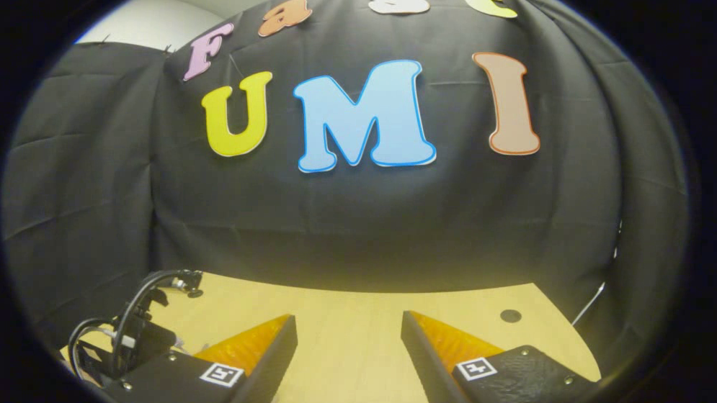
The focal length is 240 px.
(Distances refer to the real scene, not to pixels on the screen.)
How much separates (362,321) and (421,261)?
0.224 m

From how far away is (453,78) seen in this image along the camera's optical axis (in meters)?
0.446

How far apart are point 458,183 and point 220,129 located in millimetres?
768

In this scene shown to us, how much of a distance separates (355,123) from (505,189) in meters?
0.400

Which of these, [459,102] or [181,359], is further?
[459,102]

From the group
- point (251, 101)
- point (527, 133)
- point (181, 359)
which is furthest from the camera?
point (251, 101)

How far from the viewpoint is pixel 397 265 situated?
57.6 centimetres

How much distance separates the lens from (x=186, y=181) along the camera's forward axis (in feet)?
2.395

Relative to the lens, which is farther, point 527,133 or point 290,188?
point 290,188

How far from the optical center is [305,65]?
569 millimetres

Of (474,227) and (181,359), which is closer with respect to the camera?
(181,359)

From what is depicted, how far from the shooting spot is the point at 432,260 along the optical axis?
1.795 ft

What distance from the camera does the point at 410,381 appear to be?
27.1 cm

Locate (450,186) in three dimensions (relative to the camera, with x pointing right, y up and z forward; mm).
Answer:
(209, 42, 498)

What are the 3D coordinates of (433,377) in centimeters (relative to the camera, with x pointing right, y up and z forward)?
(3.7, -9.0, 7.1)

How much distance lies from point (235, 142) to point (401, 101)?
0.535 meters

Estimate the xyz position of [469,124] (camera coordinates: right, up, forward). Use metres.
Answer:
(0.252, 0.200, 0.455)

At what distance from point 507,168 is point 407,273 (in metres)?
0.391

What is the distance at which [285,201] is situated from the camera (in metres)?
0.642

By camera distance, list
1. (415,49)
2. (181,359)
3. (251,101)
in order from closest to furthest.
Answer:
(181,359) → (415,49) → (251,101)

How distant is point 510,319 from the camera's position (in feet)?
1.256

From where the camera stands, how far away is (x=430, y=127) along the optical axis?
0.484 meters

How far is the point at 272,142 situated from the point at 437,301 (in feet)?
2.220
